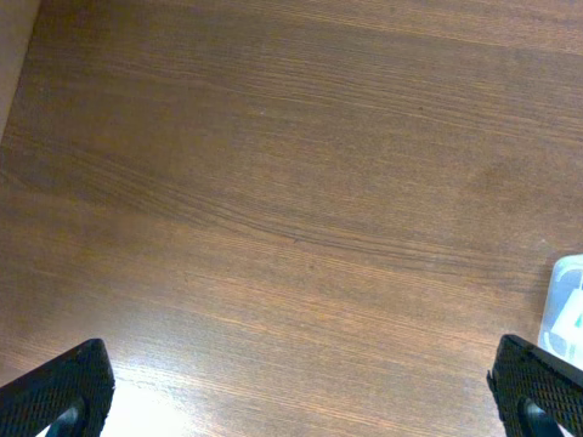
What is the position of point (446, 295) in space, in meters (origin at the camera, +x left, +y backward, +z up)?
(-0.169, -0.423, -0.084)

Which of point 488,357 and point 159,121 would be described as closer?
point 488,357

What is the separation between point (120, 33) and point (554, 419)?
0.609 metres

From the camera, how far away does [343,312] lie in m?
0.440

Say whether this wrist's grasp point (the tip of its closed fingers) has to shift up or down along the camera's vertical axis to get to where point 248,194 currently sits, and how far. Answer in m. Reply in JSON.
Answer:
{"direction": "up", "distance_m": 0.062}

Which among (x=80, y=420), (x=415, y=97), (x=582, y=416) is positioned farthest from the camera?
(x=415, y=97)

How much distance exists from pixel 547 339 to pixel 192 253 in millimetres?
404

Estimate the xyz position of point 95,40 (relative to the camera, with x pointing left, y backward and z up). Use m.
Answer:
(0.263, -0.538, 0.239)

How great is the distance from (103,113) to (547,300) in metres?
0.574

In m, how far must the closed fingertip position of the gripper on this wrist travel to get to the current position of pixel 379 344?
0.362

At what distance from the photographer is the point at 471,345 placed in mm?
413

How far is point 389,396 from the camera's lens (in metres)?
0.421

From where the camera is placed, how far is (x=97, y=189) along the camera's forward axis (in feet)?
1.669

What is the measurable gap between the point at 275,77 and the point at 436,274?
30.3 centimetres

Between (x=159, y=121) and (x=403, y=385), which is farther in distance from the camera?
(x=159, y=121)

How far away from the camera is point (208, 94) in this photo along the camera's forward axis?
0.500 m

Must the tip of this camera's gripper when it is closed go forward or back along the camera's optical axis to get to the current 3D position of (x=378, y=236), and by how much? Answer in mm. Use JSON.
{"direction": "forward", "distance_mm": 348}

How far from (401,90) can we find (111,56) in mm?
381

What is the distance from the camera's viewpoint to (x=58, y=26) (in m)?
0.551

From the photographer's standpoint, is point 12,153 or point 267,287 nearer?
point 267,287

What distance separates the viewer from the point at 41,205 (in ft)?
1.704

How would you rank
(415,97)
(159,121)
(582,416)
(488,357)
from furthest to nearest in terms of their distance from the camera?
(159,121) → (415,97) → (488,357) → (582,416)

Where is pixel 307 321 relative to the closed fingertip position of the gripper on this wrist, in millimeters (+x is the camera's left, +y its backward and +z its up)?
(-16, -350, -82)

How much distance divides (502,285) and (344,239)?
177mm

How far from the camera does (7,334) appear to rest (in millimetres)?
505

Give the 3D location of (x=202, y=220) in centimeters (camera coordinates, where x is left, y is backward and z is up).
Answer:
(10.7, -48.0, -0.2)

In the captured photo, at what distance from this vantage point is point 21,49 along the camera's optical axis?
549 mm
